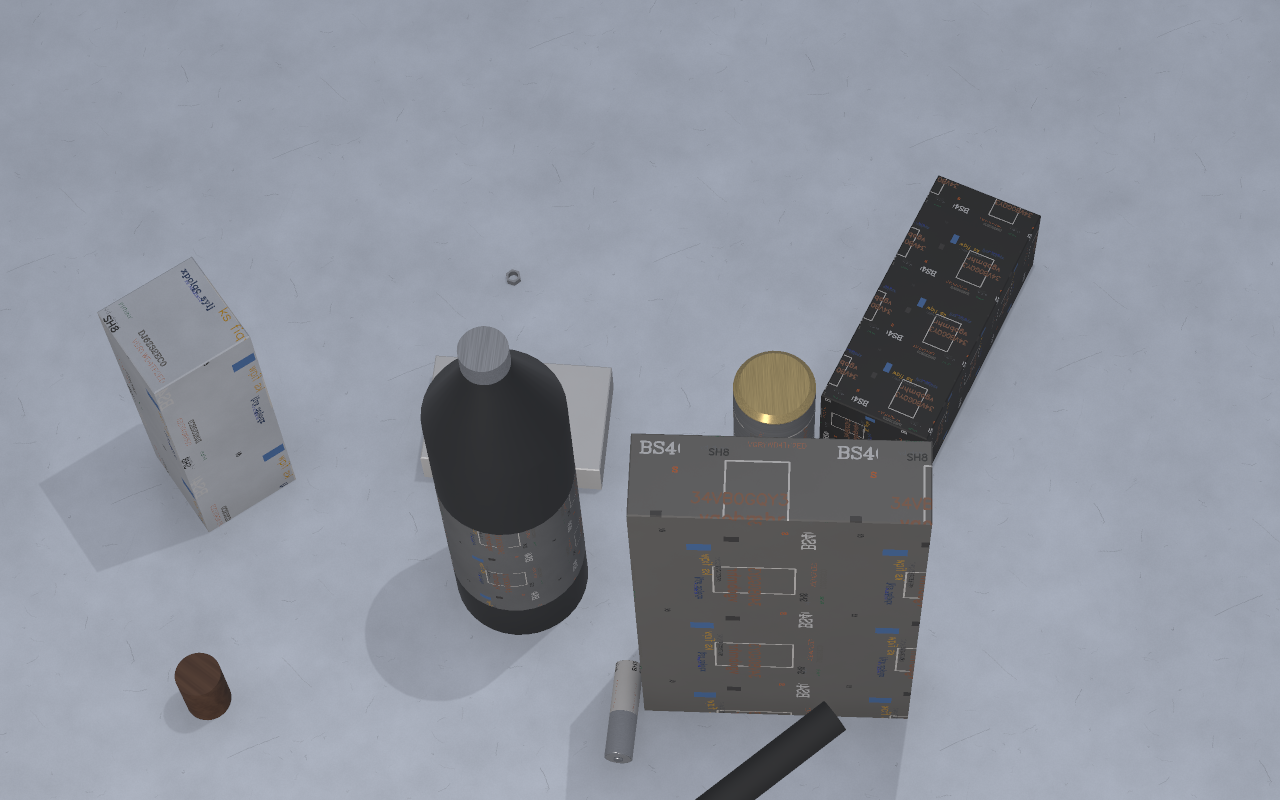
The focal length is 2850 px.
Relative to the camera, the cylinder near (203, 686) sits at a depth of 1.8 m.
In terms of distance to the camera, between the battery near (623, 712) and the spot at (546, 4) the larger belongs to the spot at (546, 4).
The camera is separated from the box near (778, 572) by 1.7 m.
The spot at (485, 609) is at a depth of 1.9 m.
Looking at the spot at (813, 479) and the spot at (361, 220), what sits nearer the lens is the spot at (813, 479).
